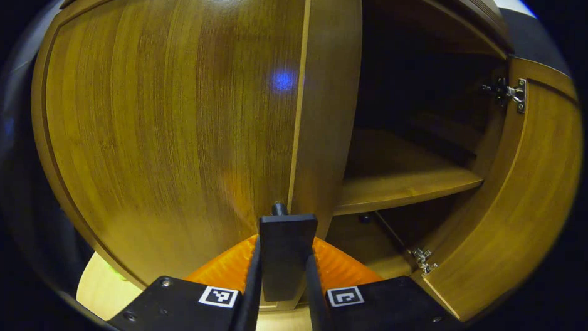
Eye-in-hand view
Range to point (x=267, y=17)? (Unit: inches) about 3.0in
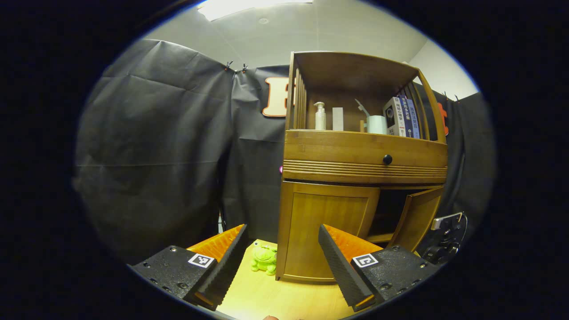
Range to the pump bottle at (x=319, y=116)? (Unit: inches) about 23.2in
